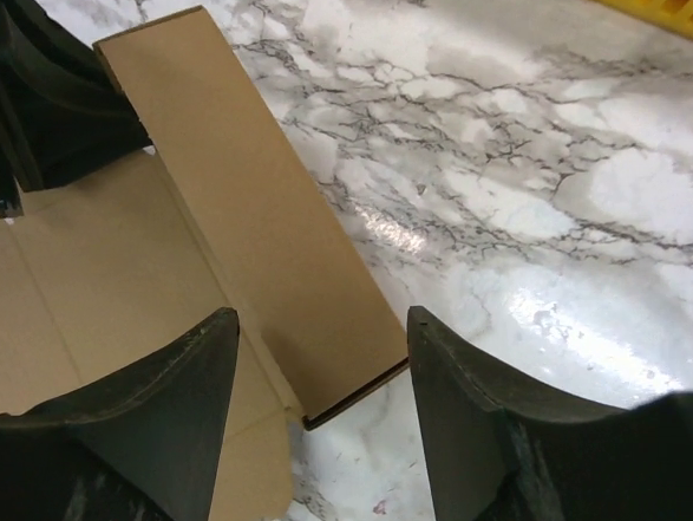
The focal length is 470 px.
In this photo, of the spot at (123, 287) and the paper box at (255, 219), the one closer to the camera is the paper box at (255, 219).
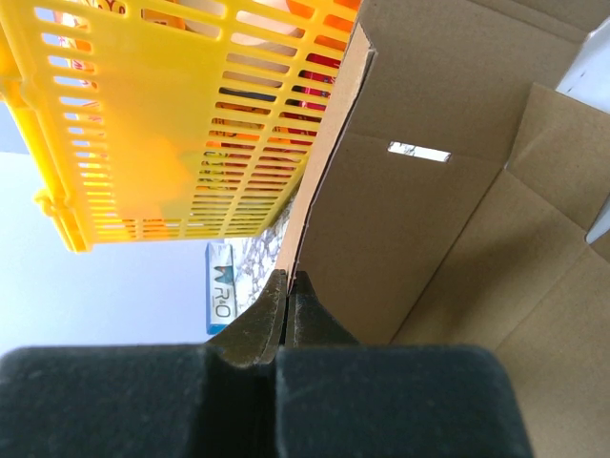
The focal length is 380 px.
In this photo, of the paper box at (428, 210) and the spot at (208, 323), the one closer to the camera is the paper box at (428, 210).
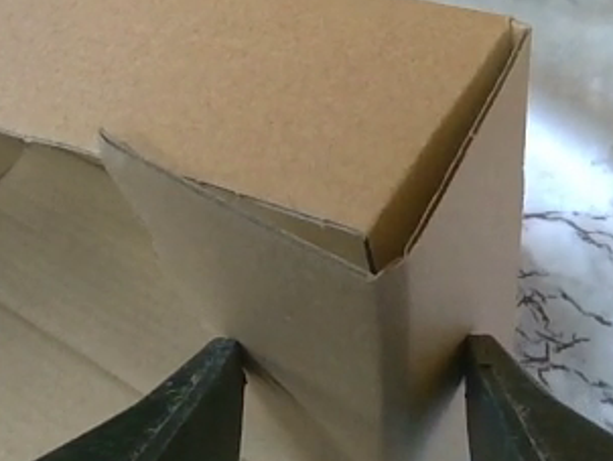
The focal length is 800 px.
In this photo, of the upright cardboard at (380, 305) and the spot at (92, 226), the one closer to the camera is the upright cardboard at (380, 305).
